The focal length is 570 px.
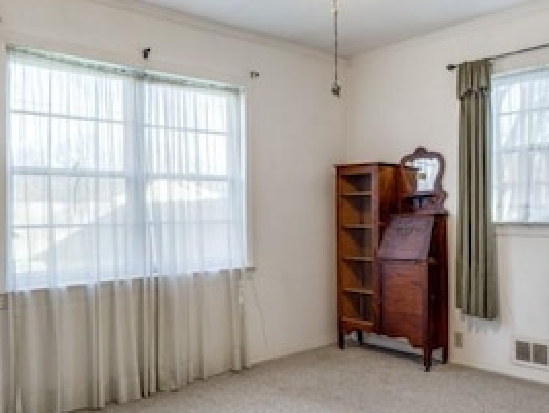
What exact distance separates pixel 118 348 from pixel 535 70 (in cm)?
342

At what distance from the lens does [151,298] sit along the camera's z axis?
388 centimetres

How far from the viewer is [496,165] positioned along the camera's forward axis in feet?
13.9

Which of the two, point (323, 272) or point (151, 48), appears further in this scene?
point (323, 272)

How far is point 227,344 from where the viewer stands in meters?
4.36

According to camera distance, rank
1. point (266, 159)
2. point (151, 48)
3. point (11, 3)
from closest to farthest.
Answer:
point (11, 3) < point (151, 48) < point (266, 159)

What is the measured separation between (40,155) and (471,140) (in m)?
3.02

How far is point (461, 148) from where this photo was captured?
14.3 ft

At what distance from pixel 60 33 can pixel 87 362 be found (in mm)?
2077

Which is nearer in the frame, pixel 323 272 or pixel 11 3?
pixel 11 3

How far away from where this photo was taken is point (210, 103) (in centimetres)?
433

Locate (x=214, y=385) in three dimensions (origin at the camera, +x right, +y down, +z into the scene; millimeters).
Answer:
(-428, 1272, 4053)

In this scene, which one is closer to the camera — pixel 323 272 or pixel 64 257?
pixel 64 257

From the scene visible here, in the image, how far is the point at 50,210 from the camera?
3473 mm

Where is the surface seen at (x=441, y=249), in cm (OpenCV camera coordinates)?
(131, 34, 454)

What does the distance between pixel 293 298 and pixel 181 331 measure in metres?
1.17

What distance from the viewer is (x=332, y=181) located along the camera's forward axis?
205 inches

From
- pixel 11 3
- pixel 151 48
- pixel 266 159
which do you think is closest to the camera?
pixel 11 3

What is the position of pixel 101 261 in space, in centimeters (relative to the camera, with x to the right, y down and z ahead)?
(-112, 36, 368)

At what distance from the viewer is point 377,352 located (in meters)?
4.83

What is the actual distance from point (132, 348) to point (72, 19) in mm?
2159

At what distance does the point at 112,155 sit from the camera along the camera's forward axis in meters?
3.74

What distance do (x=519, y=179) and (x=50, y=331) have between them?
3319 millimetres
